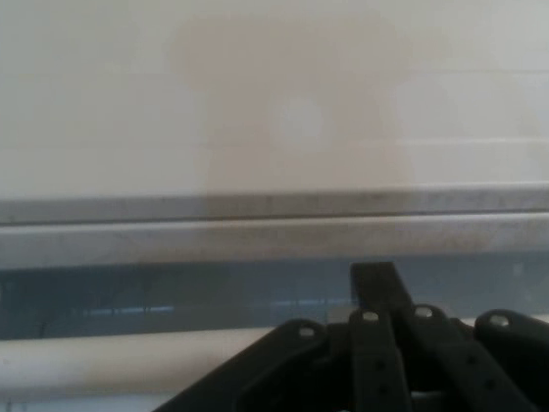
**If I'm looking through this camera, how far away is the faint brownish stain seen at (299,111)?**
That's 22.6 centimeters.

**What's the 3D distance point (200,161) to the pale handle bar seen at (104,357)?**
About 7.3 centimeters.

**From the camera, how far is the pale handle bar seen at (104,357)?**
Roughly 18.7 centimeters from the viewpoint.

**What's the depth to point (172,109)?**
Around 22.1 centimeters.

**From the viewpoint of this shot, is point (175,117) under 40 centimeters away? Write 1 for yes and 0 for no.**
1

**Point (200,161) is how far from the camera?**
Around 21.2 centimeters.

